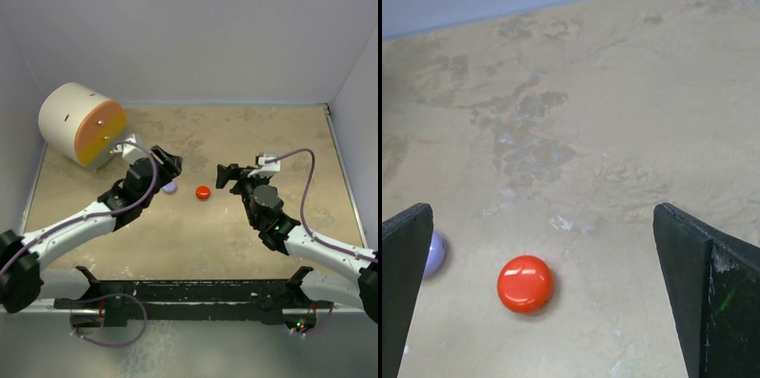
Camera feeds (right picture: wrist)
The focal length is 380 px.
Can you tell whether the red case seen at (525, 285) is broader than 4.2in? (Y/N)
N.

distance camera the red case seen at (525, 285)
About 0.310m.

